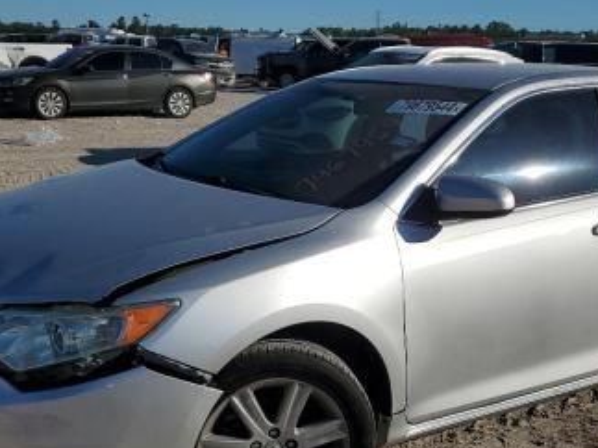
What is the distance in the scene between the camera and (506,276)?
11.8ft

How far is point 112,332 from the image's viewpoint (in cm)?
290

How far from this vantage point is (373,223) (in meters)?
3.38

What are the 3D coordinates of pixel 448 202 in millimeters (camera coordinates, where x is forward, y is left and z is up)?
(3399, -517, 73)

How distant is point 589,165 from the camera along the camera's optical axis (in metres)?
4.03

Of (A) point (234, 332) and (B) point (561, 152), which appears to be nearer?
(A) point (234, 332)

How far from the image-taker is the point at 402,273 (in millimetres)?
3344

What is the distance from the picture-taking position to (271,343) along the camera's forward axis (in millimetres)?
3090

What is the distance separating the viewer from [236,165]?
4142 millimetres

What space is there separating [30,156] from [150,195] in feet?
30.0

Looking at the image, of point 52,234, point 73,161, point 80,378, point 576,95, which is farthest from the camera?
point 73,161

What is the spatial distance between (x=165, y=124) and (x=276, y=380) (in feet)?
50.9

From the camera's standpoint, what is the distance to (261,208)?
3.55 m

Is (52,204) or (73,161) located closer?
(52,204)

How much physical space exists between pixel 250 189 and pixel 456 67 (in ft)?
4.11

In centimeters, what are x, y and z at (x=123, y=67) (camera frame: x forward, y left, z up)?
(1901, 328, 291)

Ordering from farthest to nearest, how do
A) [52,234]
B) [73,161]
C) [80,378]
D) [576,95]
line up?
1. [73,161]
2. [576,95]
3. [52,234]
4. [80,378]

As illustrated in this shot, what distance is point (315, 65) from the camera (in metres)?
29.7

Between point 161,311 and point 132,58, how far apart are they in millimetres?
16805

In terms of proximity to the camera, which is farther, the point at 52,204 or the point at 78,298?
the point at 52,204

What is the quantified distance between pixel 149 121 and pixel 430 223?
15.8 metres

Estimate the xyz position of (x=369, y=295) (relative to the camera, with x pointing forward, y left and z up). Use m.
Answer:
(3.25, -0.23, -0.24)

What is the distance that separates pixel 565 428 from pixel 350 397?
4.87 feet
